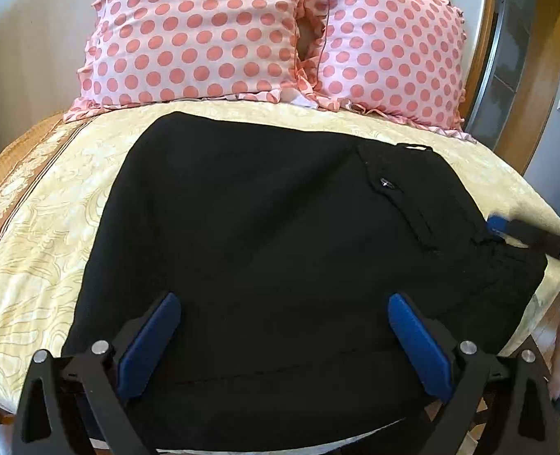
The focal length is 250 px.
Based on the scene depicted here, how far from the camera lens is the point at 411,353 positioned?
80mm

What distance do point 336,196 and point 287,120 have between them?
0.734 feet

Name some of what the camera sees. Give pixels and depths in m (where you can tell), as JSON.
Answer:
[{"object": "yellow bedspread", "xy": [28, 223]}, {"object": "black pants", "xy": [278, 253], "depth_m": 0.142}]

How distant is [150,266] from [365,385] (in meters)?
0.121

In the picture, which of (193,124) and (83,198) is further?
(193,124)

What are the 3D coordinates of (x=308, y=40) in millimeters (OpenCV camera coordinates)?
(62, -432, 459)

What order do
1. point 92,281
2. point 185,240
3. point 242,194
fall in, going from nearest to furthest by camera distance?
1. point 92,281
2. point 185,240
3. point 242,194

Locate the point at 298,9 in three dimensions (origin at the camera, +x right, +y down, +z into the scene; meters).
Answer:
(0.036, -0.470, 0.389)

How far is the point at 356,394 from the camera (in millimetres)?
83

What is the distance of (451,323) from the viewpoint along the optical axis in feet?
0.363

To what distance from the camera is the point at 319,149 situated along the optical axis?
0.685 feet

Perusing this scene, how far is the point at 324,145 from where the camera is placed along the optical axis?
215 mm

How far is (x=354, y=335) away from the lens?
0.110 meters

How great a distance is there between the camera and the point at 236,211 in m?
0.155

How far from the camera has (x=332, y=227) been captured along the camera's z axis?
0.157m

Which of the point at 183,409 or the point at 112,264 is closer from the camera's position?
the point at 183,409

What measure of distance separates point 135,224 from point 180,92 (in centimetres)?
35.9

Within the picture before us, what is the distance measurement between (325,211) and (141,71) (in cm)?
42.5
